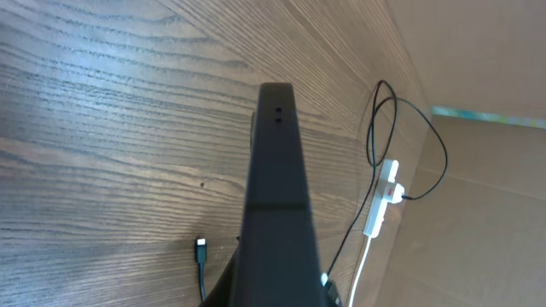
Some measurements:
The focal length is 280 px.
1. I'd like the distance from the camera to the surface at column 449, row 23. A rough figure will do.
~52 centimetres.
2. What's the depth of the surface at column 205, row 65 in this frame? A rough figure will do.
~25 centimetres.
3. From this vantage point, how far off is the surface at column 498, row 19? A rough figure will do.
~48 centimetres.
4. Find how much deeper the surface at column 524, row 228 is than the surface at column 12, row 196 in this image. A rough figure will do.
~66 centimetres.
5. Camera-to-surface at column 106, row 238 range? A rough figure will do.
~22 centimetres.
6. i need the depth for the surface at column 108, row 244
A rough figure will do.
~22 centimetres.
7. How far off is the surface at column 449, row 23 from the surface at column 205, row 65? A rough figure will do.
~51 centimetres.
